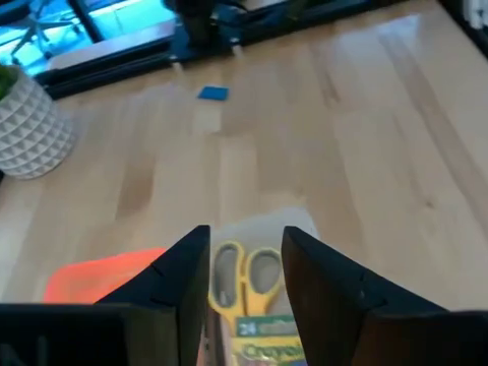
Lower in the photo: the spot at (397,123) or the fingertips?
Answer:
the fingertips
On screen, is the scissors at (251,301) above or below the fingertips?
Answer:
below
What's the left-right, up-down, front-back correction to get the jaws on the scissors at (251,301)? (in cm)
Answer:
right by 2.0 centimetres; down by 14.2 centimetres; forward by 14.5 centimetres
